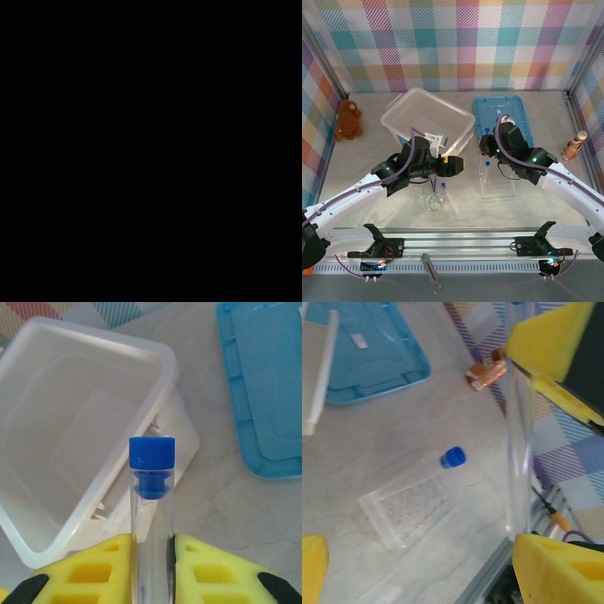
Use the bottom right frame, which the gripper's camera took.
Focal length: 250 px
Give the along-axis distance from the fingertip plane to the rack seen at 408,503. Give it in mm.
about 218 mm

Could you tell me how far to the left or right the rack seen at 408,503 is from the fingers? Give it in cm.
1.3 cm left

